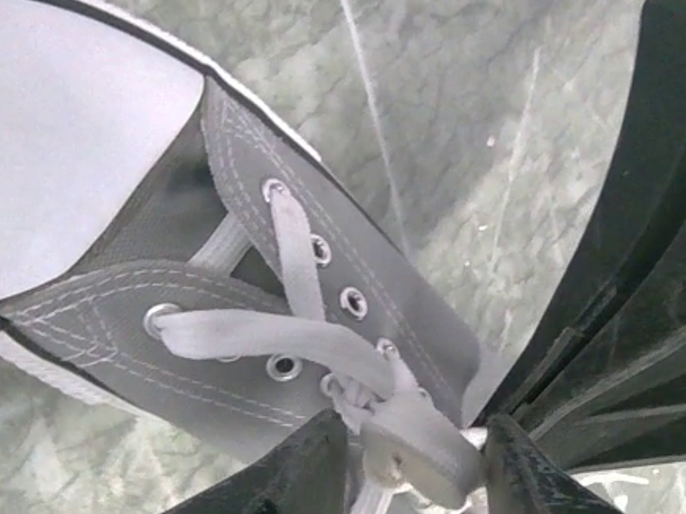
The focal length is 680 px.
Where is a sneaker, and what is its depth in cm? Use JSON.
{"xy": [93, 197], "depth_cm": 14.2}
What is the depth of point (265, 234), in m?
0.162
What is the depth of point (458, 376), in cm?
20.2
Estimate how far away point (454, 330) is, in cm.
20.5
